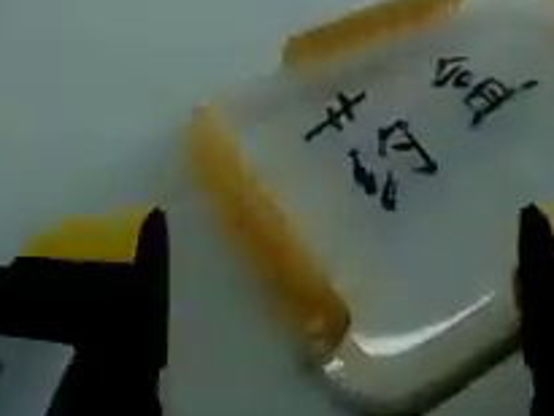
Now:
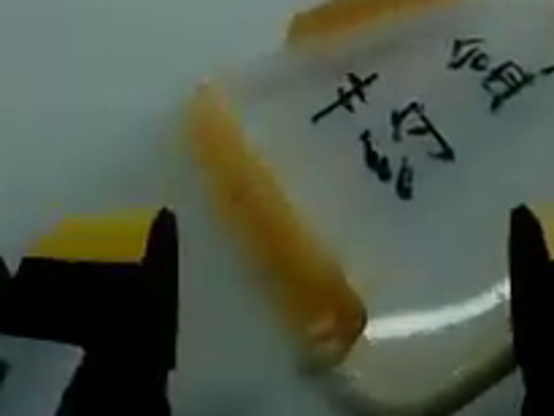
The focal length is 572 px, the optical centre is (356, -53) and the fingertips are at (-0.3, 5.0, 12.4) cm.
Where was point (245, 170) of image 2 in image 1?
[244, 194]
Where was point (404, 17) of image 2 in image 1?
[396, 37]
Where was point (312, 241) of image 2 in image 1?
[305, 255]
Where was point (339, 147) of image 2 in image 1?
[329, 163]
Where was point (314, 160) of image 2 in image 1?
[306, 177]
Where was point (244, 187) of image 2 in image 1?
[245, 212]
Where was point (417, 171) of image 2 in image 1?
[401, 184]
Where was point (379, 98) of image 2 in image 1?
[367, 116]
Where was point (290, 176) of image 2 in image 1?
[284, 194]
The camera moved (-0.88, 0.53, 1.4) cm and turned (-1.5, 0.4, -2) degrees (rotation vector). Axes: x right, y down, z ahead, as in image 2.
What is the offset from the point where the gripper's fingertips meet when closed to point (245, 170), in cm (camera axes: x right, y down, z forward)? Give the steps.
Match in image 1: (244, 194)
Lens distortion: too large to triangulate
Estimated depth ~ 17.2 cm
Right of the camera ~ -3.6 cm
Down from the camera ~ 7.2 cm
Offset = (right, down, depth) - fingertips = (-3.6, 7.2, 17.2) - (-0.3, 5.0, 12.4) = (-3.3, 2.2, 4.8) cm
Between the fingers? no
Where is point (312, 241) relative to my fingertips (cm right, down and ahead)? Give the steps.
Match in image 1: (305, 255)
Lens distortion: too large to triangulate
Estimated depth ~ 14.1 cm
Right of the camera ~ -1.2 cm
Down from the camera ~ 8.0 cm
Offset = (right, down, depth) - fingertips = (-1.2, 8.0, 14.1) - (-0.3, 5.0, 12.4) = (-0.9, 3.0, 1.7) cm
Between the fingers? no
